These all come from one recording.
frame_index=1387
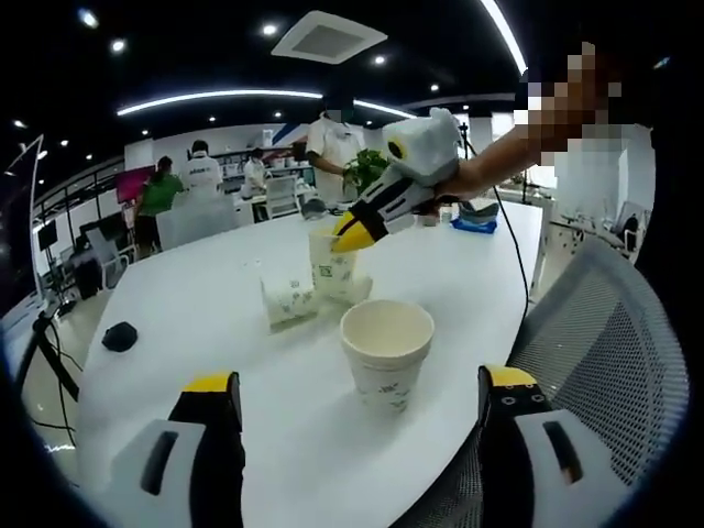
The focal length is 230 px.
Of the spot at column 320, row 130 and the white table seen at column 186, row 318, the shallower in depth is the white table seen at column 186, row 318.
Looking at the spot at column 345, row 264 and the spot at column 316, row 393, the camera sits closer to the spot at column 316, row 393.
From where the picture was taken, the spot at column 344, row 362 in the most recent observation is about 270 mm away.
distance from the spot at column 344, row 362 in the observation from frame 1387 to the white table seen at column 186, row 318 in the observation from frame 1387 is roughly 330 mm
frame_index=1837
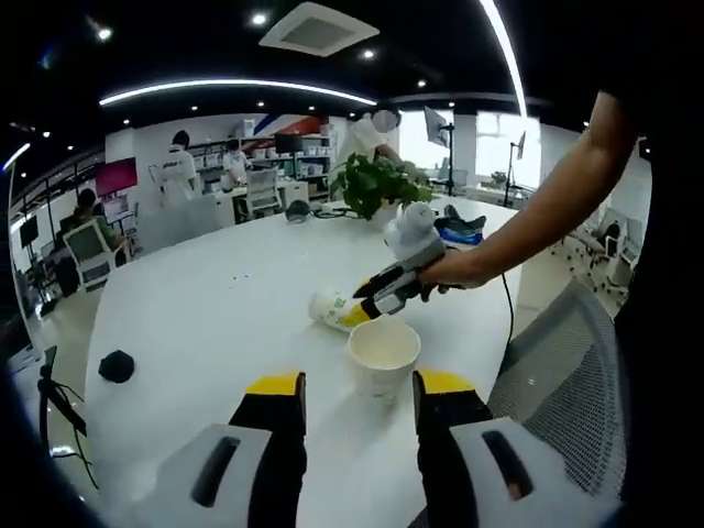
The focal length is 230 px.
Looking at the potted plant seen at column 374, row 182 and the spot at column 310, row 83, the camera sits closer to the potted plant seen at column 374, row 182.
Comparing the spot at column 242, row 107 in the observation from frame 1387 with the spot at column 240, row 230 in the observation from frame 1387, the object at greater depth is the spot at column 242, row 107 in the observation from frame 1387.
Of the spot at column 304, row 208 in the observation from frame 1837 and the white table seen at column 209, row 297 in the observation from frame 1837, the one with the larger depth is the spot at column 304, row 208 in the observation from frame 1837.
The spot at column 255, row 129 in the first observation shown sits 4442 mm from the camera.
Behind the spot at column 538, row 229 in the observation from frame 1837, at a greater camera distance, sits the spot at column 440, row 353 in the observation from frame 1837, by 109 mm.
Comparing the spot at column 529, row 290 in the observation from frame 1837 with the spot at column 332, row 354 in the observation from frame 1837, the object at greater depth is the spot at column 529, row 290 in the observation from frame 1837.
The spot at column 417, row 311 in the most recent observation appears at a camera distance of 449 mm.
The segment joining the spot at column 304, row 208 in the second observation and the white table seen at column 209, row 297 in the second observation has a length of 698 mm.
